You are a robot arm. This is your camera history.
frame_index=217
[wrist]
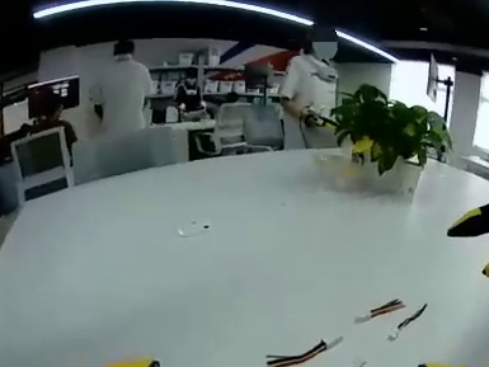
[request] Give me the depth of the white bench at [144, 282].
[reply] Measured from the camera, the white bench at [144, 282] is 35.6 cm away.
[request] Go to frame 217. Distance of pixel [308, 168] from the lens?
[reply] The camera is separated from pixel [308, 168] by 100.8 cm.
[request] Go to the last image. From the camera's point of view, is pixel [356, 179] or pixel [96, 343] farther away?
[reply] Of the pair pixel [96, 343] and pixel [356, 179], the one farther out is pixel [356, 179].
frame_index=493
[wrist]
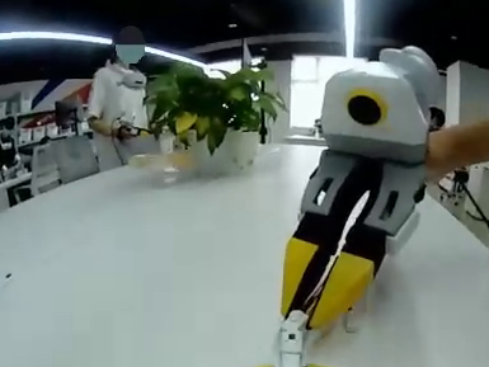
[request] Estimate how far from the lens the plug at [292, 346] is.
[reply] Relative to the camera, the plug at [292, 346] sits at a depth of 10.6 cm.
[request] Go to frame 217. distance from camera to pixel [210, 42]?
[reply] The scene depth at pixel [210, 42] is 555.8 cm.
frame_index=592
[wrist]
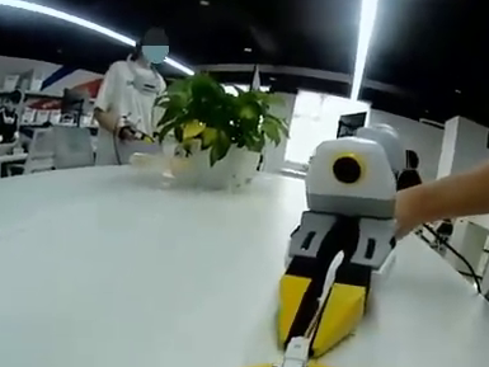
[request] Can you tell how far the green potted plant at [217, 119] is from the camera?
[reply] The distance between the lens and the green potted plant at [217, 119] is 66.5 cm.
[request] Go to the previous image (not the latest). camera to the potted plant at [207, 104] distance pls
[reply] The camera sees the potted plant at [207, 104] at a depth of 64.3 cm.
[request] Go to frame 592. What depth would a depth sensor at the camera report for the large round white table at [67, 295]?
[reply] Looking through the camera, the large round white table at [67, 295] is about 14.8 cm away.
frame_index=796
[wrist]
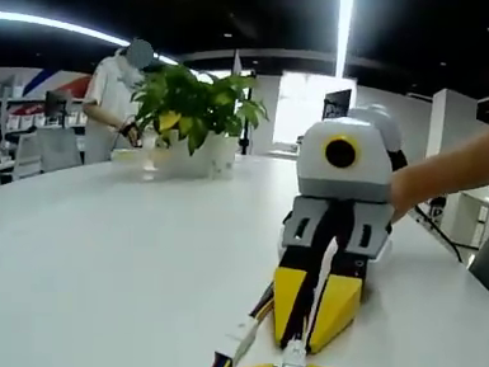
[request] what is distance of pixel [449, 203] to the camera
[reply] The z-distance from the camera to pixel [449, 203] is 308.3 cm.
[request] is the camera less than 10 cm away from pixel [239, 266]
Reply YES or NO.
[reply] NO.
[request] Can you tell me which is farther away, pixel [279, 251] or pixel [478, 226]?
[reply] Given pixel [279, 251] and pixel [478, 226], the farther one from the lens is pixel [478, 226].
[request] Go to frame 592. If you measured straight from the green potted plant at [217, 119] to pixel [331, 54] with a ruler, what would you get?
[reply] The green potted plant at [217, 119] and pixel [331, 54] are 430.6 cm apart.
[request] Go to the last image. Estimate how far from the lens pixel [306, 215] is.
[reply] The photo places pixel [306, 215] at a depth of 20.4 cm.
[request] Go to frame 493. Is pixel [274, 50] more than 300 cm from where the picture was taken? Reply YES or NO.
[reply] YES.
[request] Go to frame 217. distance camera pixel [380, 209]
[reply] The camera is separated from pixel [380, 209] by 61.7 cm.
